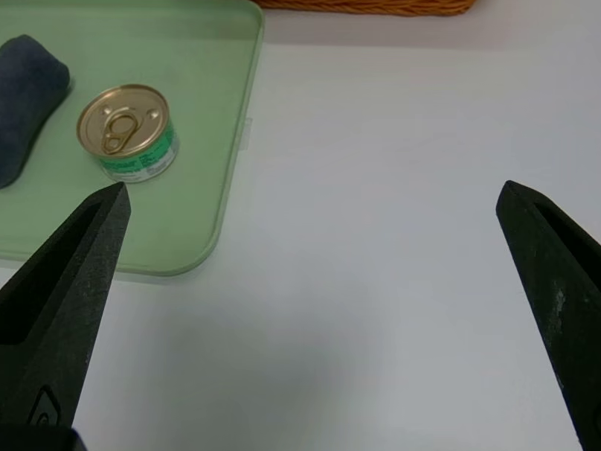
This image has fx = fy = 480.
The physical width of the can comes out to 2.4 inches.
